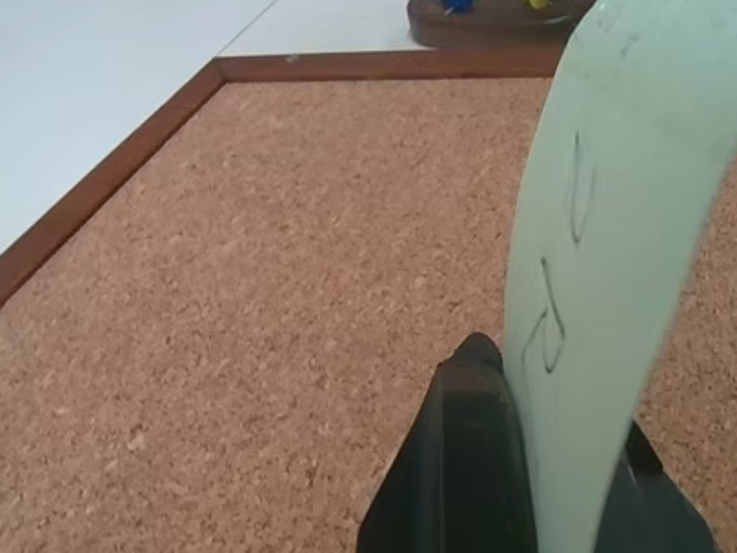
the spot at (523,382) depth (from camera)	80 millimetres.
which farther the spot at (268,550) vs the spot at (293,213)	The spot at (293,213).
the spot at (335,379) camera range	163 millimetres.
